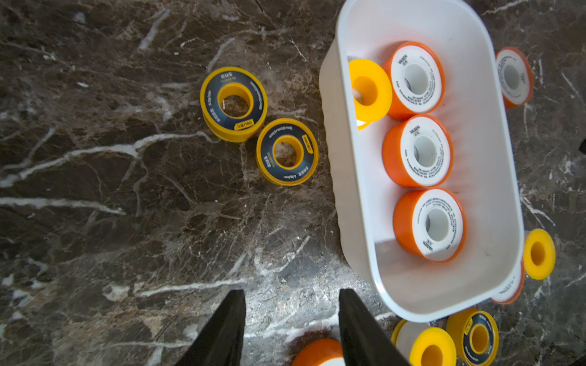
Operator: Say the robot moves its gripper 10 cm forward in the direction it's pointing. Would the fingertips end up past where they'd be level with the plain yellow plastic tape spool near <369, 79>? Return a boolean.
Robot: False
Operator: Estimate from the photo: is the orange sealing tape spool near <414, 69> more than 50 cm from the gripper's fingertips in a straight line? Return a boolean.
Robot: False
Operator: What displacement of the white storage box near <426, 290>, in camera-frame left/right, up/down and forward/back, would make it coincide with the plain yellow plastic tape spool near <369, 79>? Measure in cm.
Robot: 4.3 cm to the left, then 18.1 cm up, then 1.7 cm forward.
